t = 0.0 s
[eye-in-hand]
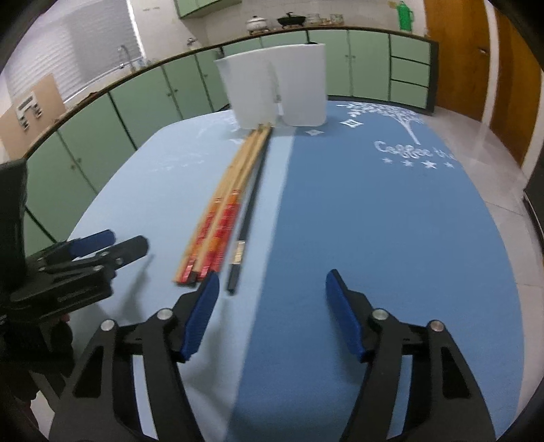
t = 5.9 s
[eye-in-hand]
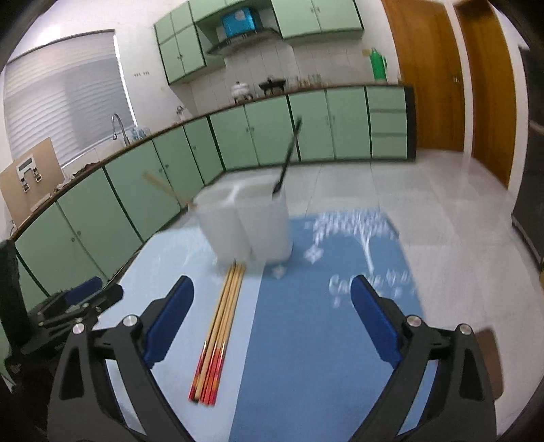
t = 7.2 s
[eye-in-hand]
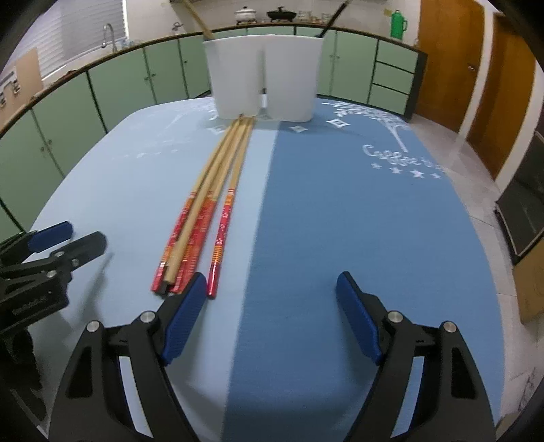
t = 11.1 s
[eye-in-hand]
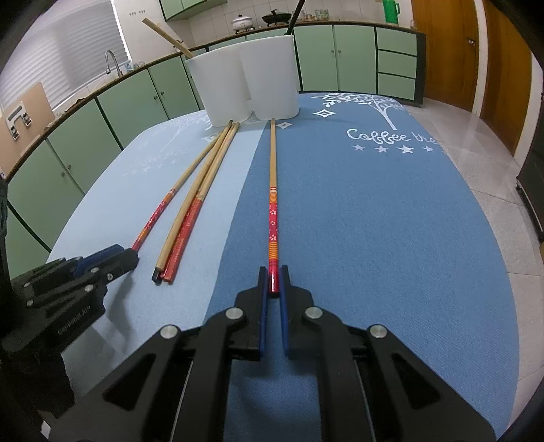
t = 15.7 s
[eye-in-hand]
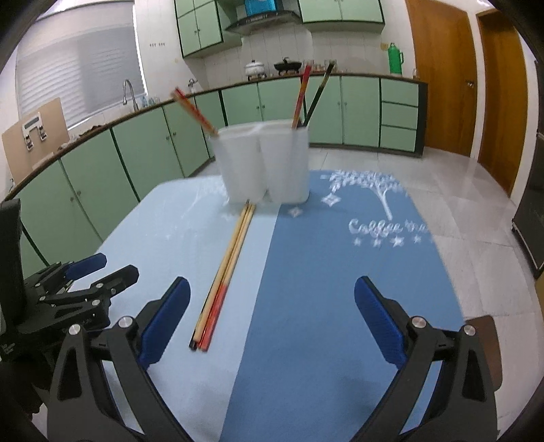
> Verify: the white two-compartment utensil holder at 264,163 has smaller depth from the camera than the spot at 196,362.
No
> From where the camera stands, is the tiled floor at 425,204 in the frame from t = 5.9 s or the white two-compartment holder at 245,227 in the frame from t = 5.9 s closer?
The white two-compartment holder is the nearer one.
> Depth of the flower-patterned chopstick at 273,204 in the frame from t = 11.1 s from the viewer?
About 16.0 centimeters.
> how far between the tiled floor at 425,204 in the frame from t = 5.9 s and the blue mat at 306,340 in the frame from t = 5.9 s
Around 138.6 centimeters.
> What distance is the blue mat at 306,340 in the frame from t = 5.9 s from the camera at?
22.1 centimeters, roughly.
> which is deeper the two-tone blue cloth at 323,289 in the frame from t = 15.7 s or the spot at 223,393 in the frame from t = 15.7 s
I think the two-tone blue cloth at 323,289 in the frame from t = 15.7 s.
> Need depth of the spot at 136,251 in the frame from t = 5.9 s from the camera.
The depth is 136.4 centimeters.
